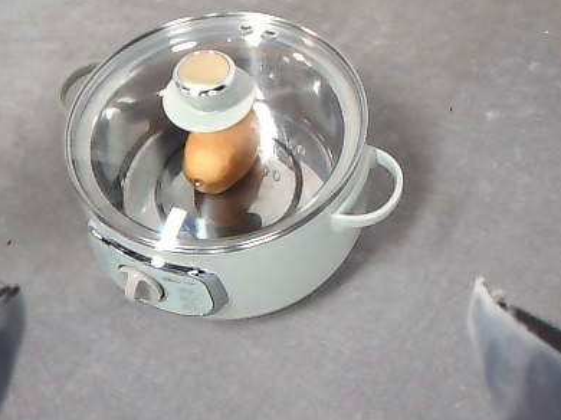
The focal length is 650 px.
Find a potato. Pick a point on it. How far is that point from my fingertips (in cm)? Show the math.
Where the fingertips would meet: pixel (259, 302), depth ≈ 13.4 cm
Potato: pixel (220, 156), depth ≈ 53.2 cm
Ahead = object depth − fingertip depth = 53.2 − 13.4 = 39.8 cm
Right of the fingertips ≈ -3.3 cm
Down from the fingertips ≈ -4.4 cm
Straight-line distance = √(ahead² + right² + down²) = √(39.8² + (-3.3)² + (-4.4)²) = 40.2 cm
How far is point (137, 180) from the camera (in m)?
0.594
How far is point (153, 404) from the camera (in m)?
0.524
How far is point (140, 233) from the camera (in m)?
0.462
